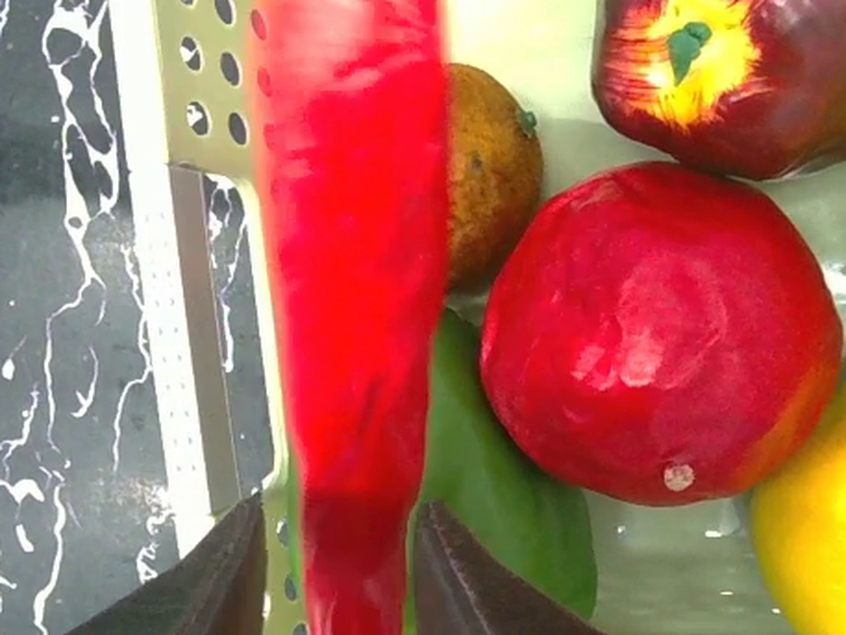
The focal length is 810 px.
### If someone behind the camera can't find the round red fruit located at (654, 328), should I say check to the left or right of the red chili located at (352, 234)?
A) left
B) right
B)

### A robot computes the horizontal offset from the round red fruit located at (654, 328) to the green pepper located at (510, 493) in image pixels, with x increasing rightward. Is that offset negative or positive?
A) negative
B) positive
A)

### Which should a helper touch first if told to work through the objects from right to left in this photo, the red chili located at (352, 234) or the green pepper located at (510, 493)?
A) the red chili
B) the green pepper
B)

